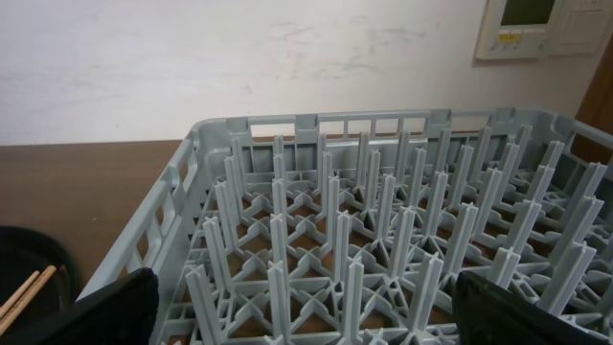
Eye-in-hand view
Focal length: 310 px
Measured from the camera, the rack @ 384,220 sits behind point 523,327 by 0.271 m.
The distance from the camera to point 488,212 exceeds that to point 495,287 by 0.271 m.
The distance from the camera to point 509,141 comes out to 0.460 m.
